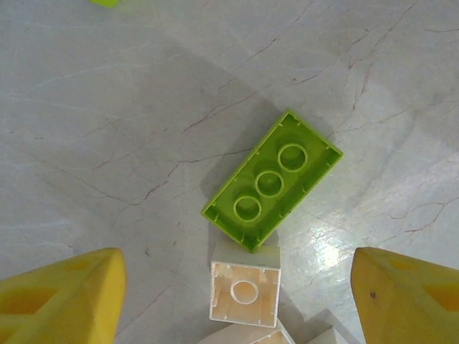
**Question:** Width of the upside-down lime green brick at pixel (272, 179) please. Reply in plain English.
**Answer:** From the image, the width of the upside-down lime green brick at pixel (272, 179) is estimated at 3 cm.

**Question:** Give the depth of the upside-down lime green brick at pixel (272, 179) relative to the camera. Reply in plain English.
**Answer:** From where the picture was taken, the upside-down lime green brick at pixel (272, 179) is about 16 cm away.

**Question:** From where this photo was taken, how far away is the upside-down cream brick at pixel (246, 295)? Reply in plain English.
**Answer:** Along the camera's viewing axis, the upside-down cream brick at pixel (246, 295) is 16 cm out.

